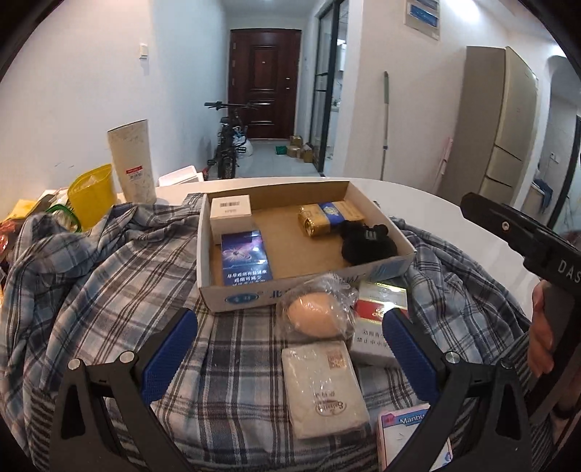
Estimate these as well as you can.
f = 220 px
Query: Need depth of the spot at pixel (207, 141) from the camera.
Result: About 7.7 feet.
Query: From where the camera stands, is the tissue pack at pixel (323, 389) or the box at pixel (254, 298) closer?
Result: The tissue pack.
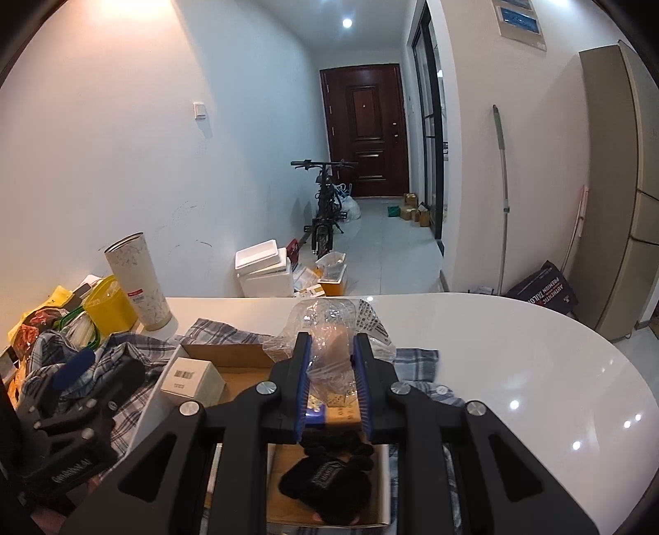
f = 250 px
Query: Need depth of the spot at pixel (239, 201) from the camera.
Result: About 4.7 feet.
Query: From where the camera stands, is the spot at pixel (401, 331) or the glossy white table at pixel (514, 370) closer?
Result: The glossy white table at pixel (514, 370).
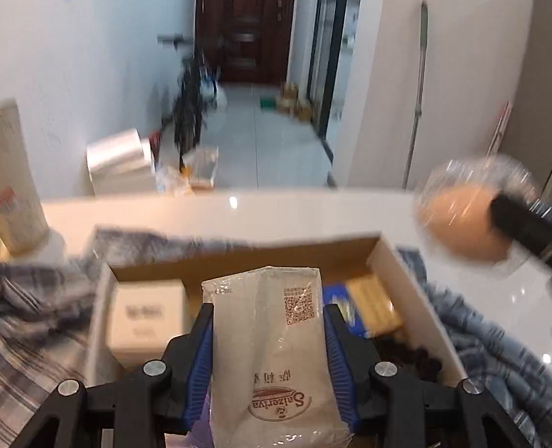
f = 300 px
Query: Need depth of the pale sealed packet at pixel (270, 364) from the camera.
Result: About 0.3 feet.
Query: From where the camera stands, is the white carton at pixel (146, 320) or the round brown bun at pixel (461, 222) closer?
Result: The round brown bun.
